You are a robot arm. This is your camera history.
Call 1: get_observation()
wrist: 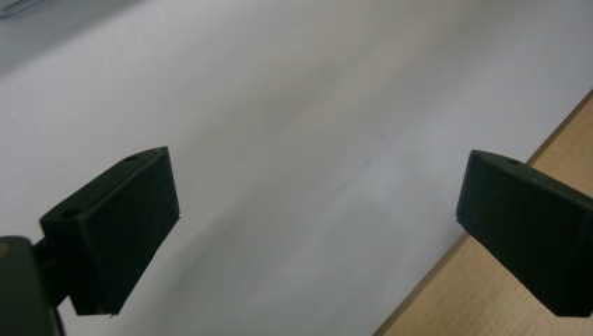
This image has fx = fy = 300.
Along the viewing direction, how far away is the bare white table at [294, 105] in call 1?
14.5 cm.
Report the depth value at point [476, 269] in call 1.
12.4 cm.
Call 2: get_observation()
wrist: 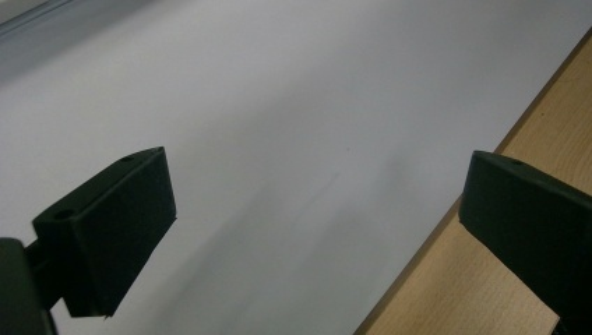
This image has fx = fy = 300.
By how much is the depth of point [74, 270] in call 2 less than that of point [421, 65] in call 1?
9.2 cm.
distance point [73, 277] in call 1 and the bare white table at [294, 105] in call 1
10.8 cm.
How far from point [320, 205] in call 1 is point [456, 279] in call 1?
6.3 cm.
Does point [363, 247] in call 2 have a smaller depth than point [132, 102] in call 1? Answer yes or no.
Yes.
